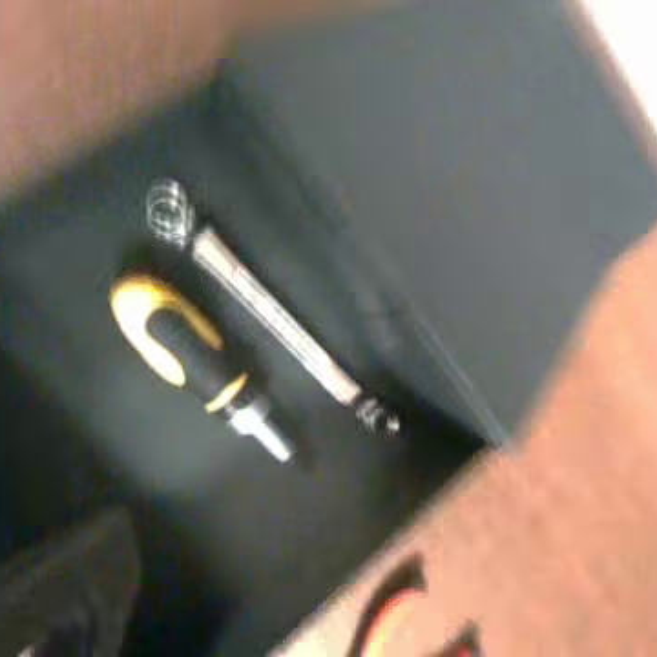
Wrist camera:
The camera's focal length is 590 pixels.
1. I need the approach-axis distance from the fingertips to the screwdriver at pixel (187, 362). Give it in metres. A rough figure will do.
0.16 metres
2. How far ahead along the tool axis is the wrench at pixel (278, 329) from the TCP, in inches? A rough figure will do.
8 inches
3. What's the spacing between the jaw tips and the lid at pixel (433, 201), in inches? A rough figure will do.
8 inches
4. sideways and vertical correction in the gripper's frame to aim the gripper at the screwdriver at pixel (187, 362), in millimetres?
99 millimetres left; 52 millimetres down
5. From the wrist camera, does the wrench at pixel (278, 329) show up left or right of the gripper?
Left
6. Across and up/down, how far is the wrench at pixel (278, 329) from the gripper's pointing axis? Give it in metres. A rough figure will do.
0.07 metres left; 0.05 metres down
